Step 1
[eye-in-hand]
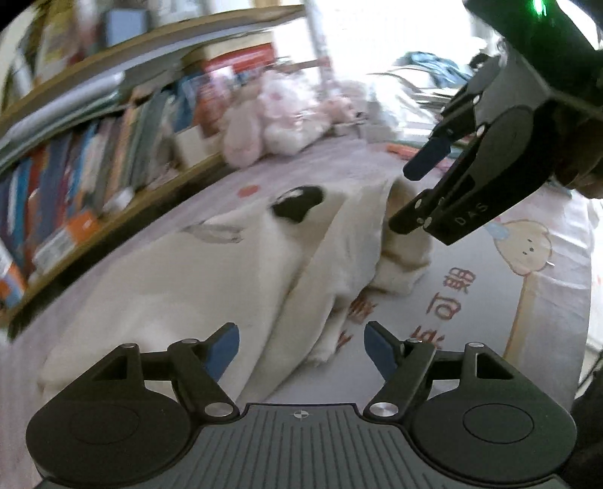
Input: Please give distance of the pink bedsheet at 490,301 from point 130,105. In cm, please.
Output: Somewhere around 61.6 centimetres.
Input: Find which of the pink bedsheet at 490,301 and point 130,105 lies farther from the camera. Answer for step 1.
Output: That's point 130,105.
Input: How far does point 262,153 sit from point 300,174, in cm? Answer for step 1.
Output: That's roughly 13.0 centimetres.
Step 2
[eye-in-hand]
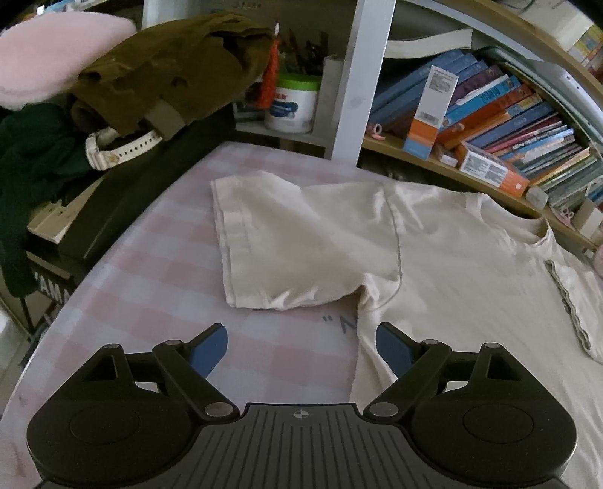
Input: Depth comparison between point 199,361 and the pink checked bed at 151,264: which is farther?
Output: I'd go with the pink checked bed at 151,264.
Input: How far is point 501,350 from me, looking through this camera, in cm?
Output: Approximately 7.8 centimetres.
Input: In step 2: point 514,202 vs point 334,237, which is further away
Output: Point 514,202 is the more distant one.
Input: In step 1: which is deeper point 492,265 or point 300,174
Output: Point 300,174 is more distant.
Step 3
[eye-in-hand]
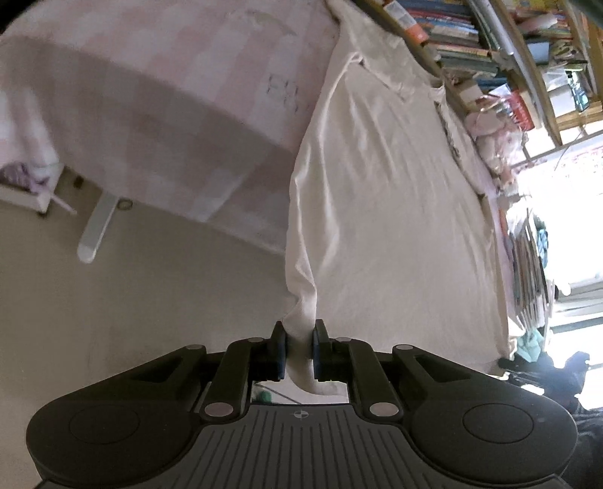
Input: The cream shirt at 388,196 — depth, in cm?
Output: It's 24.3 centimetres away.
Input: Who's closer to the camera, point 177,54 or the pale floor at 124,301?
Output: Point 177,54 sits closer.
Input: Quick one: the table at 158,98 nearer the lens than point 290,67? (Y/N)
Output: Y
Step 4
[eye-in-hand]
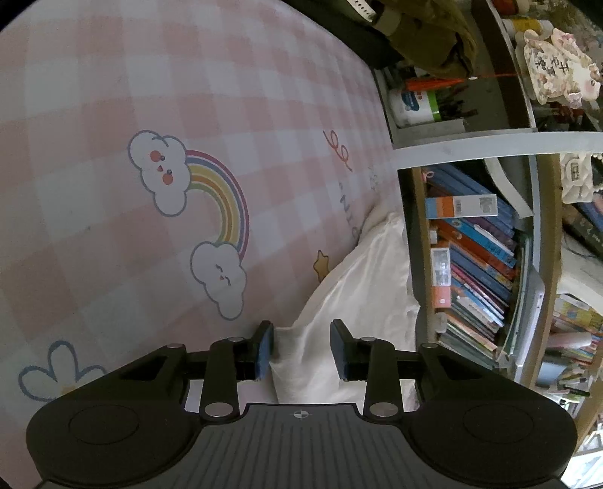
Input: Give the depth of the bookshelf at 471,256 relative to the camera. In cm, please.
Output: I'd estimate 52.5 centimetres.
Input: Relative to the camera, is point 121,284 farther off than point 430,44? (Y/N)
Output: N
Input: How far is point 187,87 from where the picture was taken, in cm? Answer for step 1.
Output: Looks like 46.0 centimetres.
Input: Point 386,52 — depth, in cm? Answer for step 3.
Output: Roughly 40.1 centimetres from the viewpoint.
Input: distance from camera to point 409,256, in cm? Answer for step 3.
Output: I'd say 24.6 centimetres.
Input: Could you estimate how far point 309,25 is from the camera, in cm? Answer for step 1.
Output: About 49.2 centimetres.
